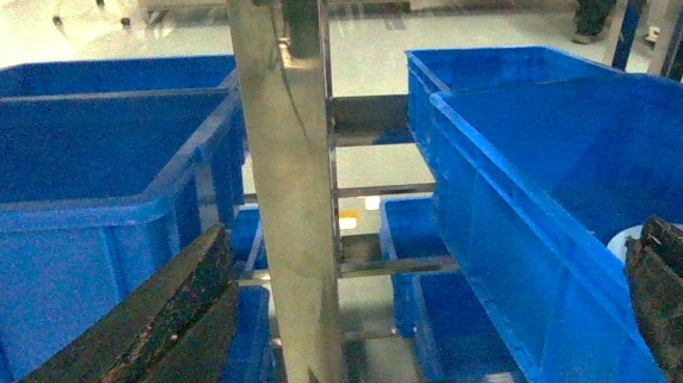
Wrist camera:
The side-to-side move that centers the gripper on the crate seen at (97, 223) is 210 millimeters to the left.
Along where the gripper points, the separation between its tips and the crate seen at (97, 223) is 177 millimeters.
